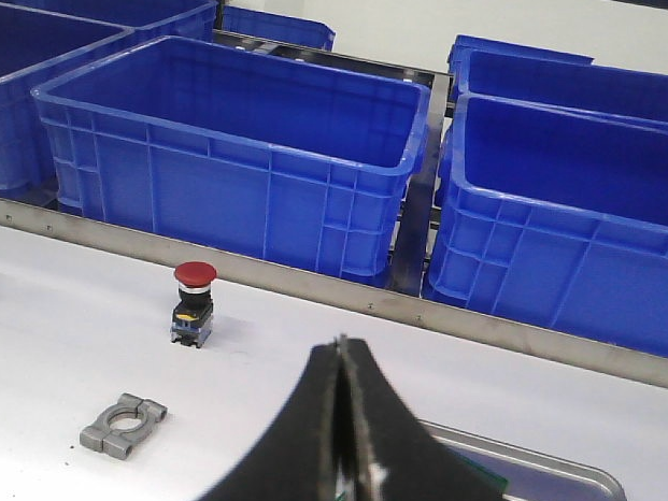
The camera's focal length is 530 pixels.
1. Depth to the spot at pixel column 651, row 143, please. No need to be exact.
75 cm
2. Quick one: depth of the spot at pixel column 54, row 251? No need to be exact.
63 cm
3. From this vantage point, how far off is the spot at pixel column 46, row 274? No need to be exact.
59 cm
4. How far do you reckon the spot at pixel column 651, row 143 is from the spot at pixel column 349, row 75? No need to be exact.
44 cm
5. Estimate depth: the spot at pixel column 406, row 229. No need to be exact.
72 cm
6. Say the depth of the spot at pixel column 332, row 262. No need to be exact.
61 cm
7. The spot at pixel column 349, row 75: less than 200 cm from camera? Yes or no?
yes
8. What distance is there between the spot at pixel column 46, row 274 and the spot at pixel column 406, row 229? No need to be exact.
44 cm
